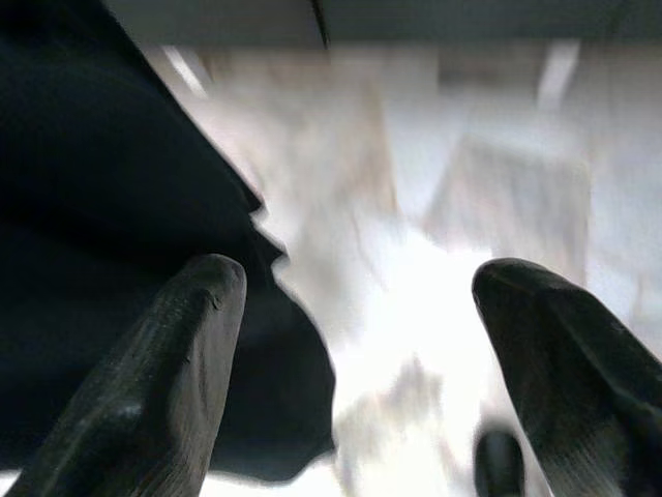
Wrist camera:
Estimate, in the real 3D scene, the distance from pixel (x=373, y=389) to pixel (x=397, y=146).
46.6 centimetres.
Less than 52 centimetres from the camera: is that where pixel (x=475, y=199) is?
No.
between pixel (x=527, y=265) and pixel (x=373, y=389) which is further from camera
Pixel (x=373, y=389).
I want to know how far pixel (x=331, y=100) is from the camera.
89.9 centimetres.
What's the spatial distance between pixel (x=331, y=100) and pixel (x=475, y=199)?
37.2 centimetres.
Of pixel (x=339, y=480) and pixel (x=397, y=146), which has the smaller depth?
Pixel (x=339, y=480).
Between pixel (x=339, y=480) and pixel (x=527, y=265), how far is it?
67.8 centimetres.
